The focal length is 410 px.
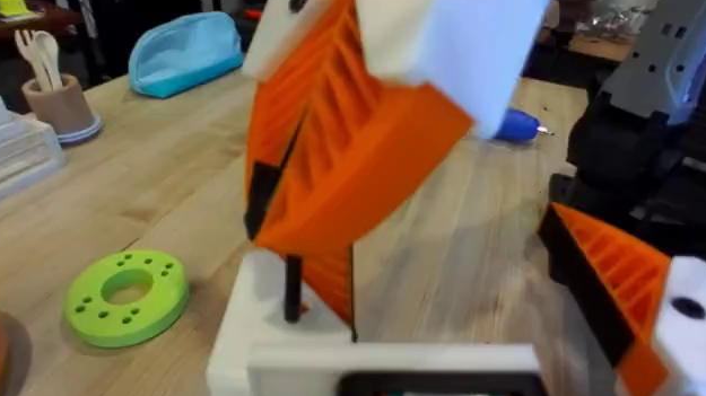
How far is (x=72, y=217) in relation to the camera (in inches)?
16.15

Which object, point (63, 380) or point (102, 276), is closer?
point (63, 380)

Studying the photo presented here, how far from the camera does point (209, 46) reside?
69.6cm

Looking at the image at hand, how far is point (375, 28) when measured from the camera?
0.334 ft

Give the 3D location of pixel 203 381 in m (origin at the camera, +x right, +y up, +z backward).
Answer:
(-0.106, -0.130, -0.289)

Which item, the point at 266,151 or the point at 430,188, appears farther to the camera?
the point at 430,188

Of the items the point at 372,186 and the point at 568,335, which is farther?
the point at 568,335

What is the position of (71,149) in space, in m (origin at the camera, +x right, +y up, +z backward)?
(-0.350, 0.060, -0.508)

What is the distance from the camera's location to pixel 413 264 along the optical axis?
0.399m

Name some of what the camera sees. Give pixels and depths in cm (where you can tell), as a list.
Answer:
- lime-green ring disc [124,299]
- white holder [244,350]
- blue screwdriver [515,123]: 59.5 cm

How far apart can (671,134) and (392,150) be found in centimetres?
34.3

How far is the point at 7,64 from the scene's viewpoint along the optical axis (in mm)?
2448

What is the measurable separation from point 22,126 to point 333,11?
46.8 centimetres

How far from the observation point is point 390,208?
0.117 meters

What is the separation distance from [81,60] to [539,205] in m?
2.844

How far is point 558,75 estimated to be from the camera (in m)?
1.653

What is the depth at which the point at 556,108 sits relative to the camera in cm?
74.1

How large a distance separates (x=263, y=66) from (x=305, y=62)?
0.020 meters
